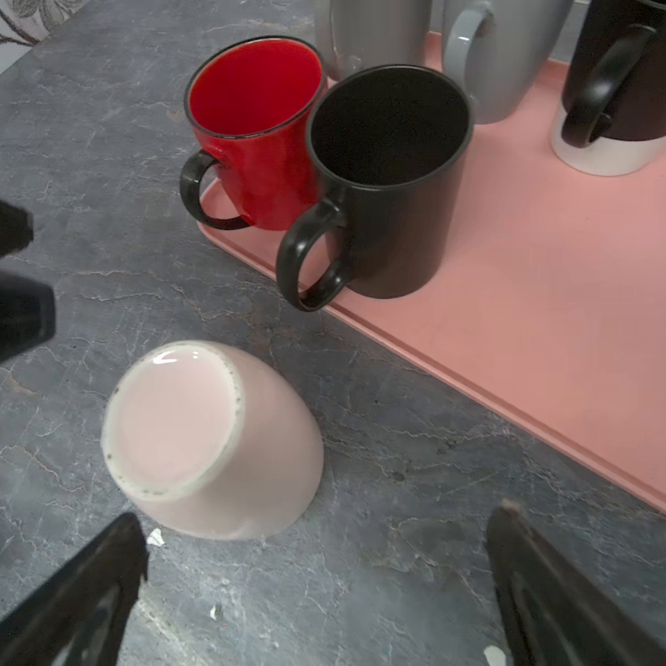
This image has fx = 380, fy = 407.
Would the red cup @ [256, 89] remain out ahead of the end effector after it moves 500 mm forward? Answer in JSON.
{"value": false}

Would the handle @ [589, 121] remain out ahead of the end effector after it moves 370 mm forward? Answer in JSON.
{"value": false}

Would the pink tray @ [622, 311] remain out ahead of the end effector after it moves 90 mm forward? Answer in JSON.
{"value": true}

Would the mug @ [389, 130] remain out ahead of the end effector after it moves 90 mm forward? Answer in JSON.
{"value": true}

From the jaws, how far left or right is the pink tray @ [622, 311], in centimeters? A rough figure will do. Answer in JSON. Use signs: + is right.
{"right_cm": 19}

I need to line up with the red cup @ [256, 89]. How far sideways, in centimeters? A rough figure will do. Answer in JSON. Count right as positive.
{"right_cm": -4}

